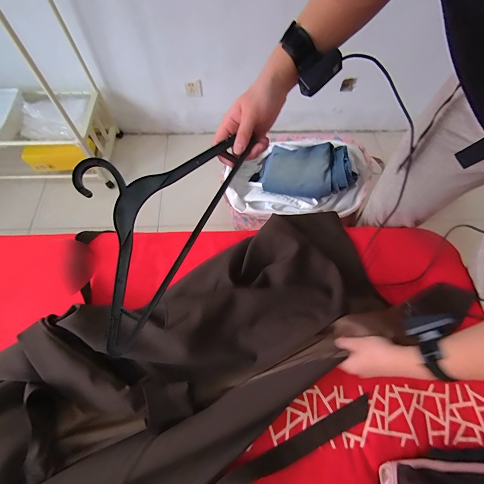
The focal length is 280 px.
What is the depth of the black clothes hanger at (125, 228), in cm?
40.4
